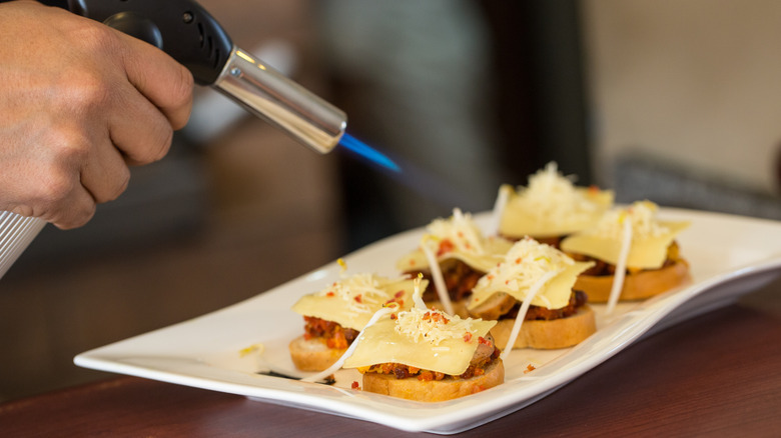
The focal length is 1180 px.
how big is the white cheese shred at pixel (620, 266) lengthwise
Roughly is fine. 2 inches
how big is the metal torch nozzle lengthwise
Roughly is fine. 2 inches
Planning a pinch grasp on the canape appetizer at pixel (428, 355): how wide is it? Roughly is fine. 2 inches
What's the depth to the metal torch nozzle? Roughly is fine. 20 inches
Pick the farther one: the white cheese shred at pixel (620, 266) or the canape appetizer at pixel (428, 355). the white cheese shred
